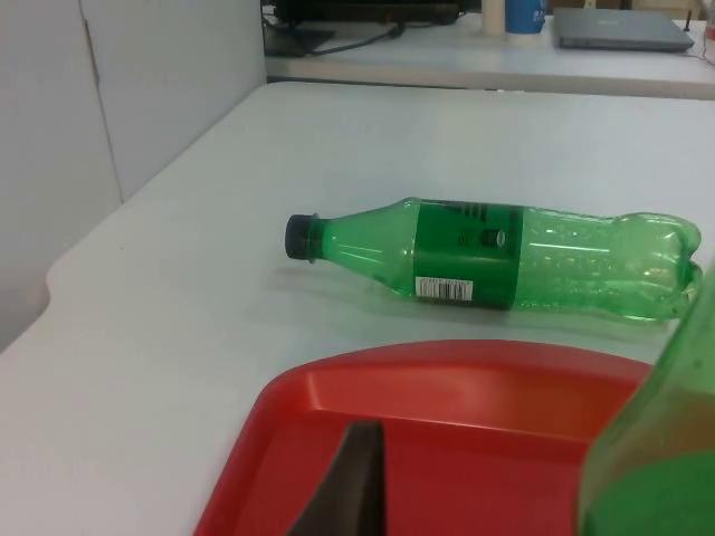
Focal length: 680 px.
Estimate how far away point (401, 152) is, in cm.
64.3
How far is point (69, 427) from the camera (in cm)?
33.3
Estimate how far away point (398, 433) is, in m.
0.320
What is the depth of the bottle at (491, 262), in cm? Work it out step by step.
Actual size ≈ 5.9 cm
Edges: (489, 306), (496, 205)
Apparent size = √((496 − 489)² + (306 − 205)²) = 101 px
Depth = focal length × actual size ÷ apparent size = 680 × 5.9 ÷ 101 = 39.7 cm
